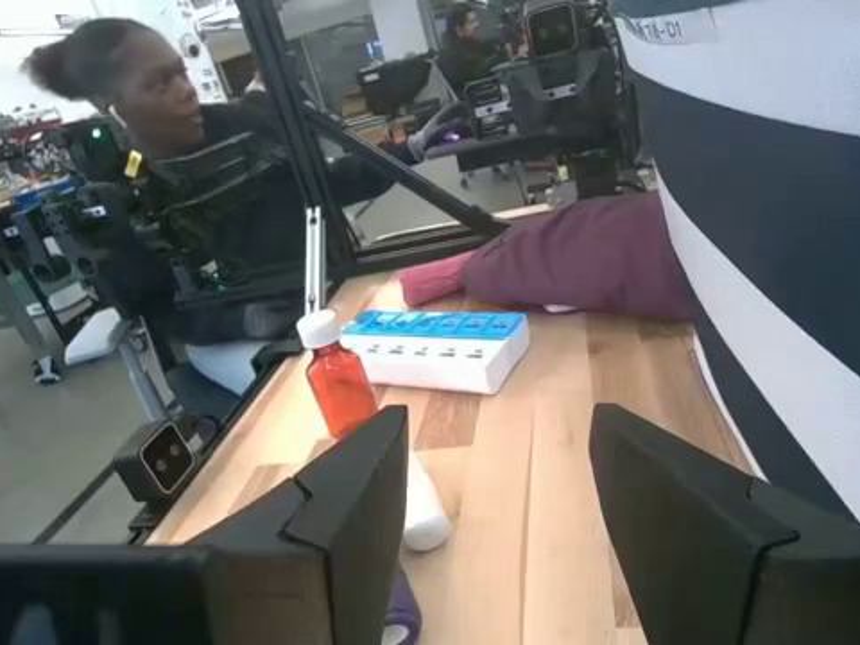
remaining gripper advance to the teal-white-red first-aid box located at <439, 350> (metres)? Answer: 0.357 metres.
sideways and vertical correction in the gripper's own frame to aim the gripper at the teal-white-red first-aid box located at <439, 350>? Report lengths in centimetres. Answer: 1.6 centimetres left, then 13.7 centimetres down.
